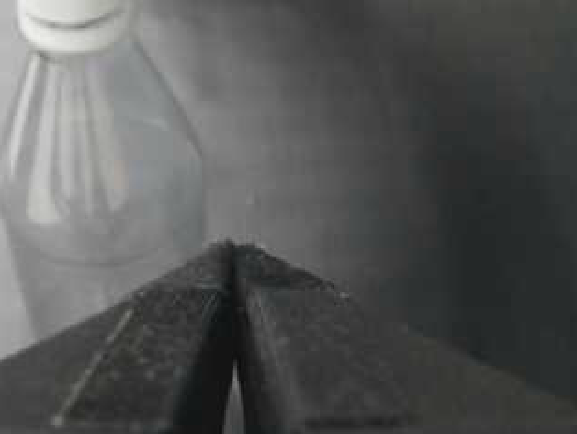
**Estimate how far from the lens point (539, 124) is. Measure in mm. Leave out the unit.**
545

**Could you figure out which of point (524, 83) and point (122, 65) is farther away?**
point (524, 83)

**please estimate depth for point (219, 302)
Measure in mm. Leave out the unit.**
132

